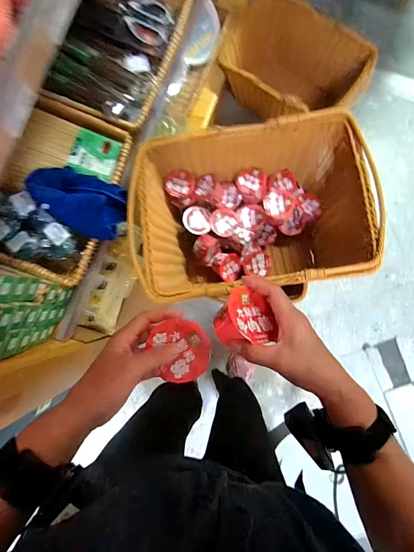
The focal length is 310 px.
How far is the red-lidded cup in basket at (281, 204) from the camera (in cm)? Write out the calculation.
Opposite edges: (266, 191), (291, 216)
Actual span ≈ 8.3 cm
Span in pixels = √((291 - 266)² + (216 - 191)²) = 35 px
Distance from the camera = focal length · actual span / span in pixels = 310 · 8.3 / 35 = 73.5 cm
